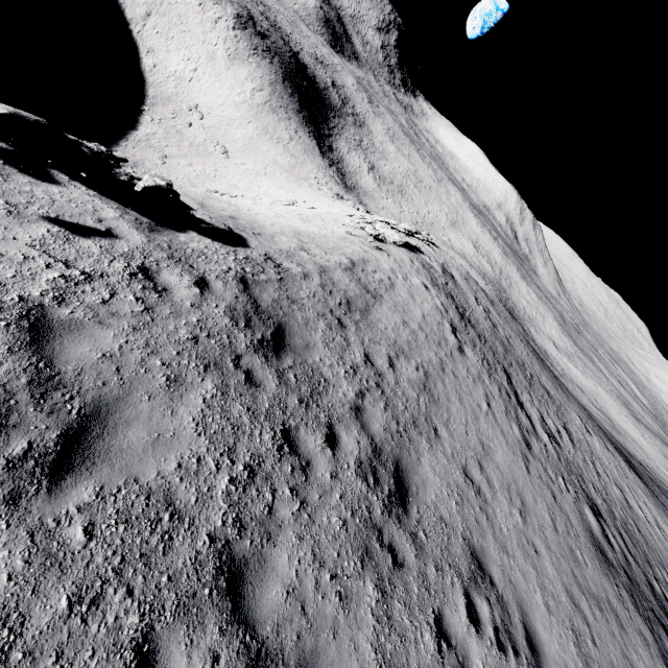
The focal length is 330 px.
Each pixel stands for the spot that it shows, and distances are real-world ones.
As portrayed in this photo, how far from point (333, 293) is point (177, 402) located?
21.5 feet

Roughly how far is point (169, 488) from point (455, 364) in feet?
38.8

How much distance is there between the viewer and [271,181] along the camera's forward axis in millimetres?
48250

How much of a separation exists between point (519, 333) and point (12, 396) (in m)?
32.5

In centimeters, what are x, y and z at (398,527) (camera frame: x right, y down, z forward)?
(123, 371, 640)

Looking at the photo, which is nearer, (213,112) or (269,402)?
(269,402)

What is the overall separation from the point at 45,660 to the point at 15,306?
3959mm

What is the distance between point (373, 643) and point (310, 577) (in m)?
1.31

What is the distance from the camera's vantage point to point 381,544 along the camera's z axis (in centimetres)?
591

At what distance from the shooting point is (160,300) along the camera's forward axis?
5.95 m

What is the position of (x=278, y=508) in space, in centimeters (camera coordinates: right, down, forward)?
(-84, 264, 505)

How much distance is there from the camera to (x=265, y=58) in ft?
212

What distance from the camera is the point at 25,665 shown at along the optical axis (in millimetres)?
2795

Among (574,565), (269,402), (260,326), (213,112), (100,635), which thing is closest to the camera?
(100,635)

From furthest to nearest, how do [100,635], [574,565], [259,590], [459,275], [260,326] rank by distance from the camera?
[459,275] > [574,565] > [260,326] > [259,590] > [100,635]

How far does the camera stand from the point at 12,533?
10.4 ft

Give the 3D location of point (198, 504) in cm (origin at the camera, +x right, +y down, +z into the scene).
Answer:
(-177, 224, 438)

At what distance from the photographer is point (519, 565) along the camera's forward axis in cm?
825

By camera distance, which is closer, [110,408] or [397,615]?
[110,408]

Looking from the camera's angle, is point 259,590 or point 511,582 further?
point 511,582

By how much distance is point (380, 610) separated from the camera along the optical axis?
5152mm

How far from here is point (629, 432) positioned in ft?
191

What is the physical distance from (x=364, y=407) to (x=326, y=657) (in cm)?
446
